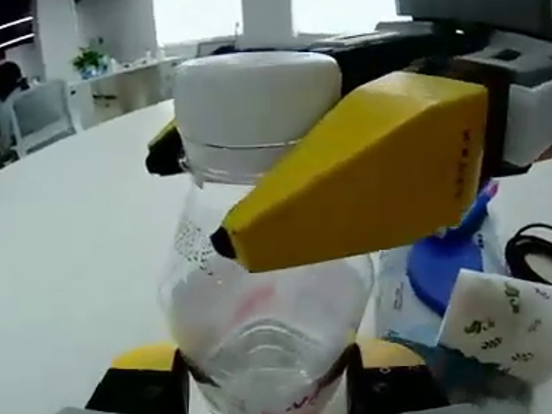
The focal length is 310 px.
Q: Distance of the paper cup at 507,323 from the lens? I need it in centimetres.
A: About 12.6 centimetres from the camera.
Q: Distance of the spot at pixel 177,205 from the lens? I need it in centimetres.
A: About 35.2 centimetres from the camera.
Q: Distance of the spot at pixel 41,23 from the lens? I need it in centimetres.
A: About 331.4 centimetres from the camera.
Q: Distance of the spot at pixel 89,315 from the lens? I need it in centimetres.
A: About 20.9 centimetres from the camera.
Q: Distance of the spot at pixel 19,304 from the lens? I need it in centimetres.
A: About 20.8 centimetres from the camera.
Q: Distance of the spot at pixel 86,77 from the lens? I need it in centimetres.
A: About 252.1 centimetres from the camera.
